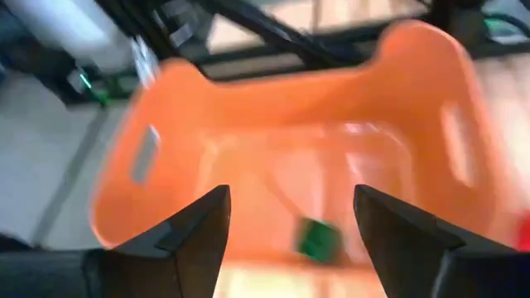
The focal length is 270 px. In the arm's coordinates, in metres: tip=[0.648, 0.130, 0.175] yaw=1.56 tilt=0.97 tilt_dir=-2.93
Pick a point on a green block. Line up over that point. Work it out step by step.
Green block: pixel (319, 241)
Where the gripper would land: (339, 265)
Error right in the picture ≈ -0.015 m
Error up in the picture ≈ 0.021 m
Picture right, in the arm's axes = (cos(yaw), sin(yaw)) = (cos(1.56), sin(1.56)) = (0.011, 1.000)
Picture up, in the arm's axes = (-sin(yaw), cos(yaw)) = (-1.000, 0.011)
Move = error right * picture right + error up * picture up = -0.015 * (0.011, 1.000) + 0.021 * (-1.000, 0.011) = (-0.021, -0.015) m
New position = tip + move = (0.648, 0.130) + (-0.021, -0.015) = (0.627, 0.115) m
Distance to move = sqrt((-0.021)^2 + (-0.015)^2) = 0.026 m
Lined up already (within 0.02 m)? 0.026 >= 0.02, so no
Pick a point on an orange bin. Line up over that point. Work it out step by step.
Orange bin: pixel (291, 136)
Where the gripper would land: (339, 265)
Error right in the picture ≈ -0.036 m
Error up in the picture ≈ 0.144 m
Picture right, in the arm's axes = (cos(yaw), sin(yaw)) = (cos(1.56), sin(1.56)) = (0.011, 1.000)
Picture up, in the arm's axes = (-sin(yaw), cos(yaw)) = (-1.000, 0.011)
Move = error right * picture right + error up * picture up = -0.036 * (0.011, 1.000) + 0.144 * (-1.000, 0.011) = (-0.144, -0.034) m
New position = tip + move = (0.648, 0.130) + (-0.144, -0.034) = (0.504, 0.096) m
Distance to move = sqrt((-0.144)^2 + (-0.034)^2) = 0.148 m
Lined up already (within 0.02 m)? 0.148 >= 0.02, so no
